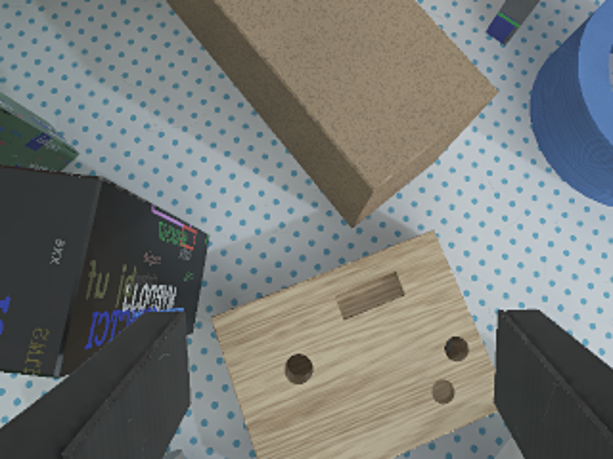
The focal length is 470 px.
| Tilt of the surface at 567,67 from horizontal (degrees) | 90 degrees |
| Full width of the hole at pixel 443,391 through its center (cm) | 1.0 centimeters |
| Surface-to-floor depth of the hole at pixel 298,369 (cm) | 2.1 centimeters |
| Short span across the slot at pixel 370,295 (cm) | 1.1 centimeters |
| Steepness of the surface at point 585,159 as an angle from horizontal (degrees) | 90 degrees |
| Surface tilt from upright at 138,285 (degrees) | 0 degrees |
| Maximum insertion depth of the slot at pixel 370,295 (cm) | 0.6 centimeters |
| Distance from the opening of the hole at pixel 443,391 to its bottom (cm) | 0.7 centimeters |
